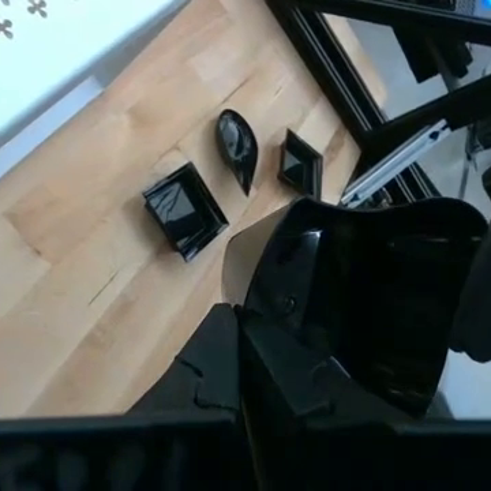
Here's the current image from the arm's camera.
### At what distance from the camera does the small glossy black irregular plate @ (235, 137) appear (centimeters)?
41.6

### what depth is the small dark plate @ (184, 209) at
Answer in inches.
14.1

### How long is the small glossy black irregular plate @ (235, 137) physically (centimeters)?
6.7

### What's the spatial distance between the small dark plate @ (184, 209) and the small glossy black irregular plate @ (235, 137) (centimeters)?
10.4

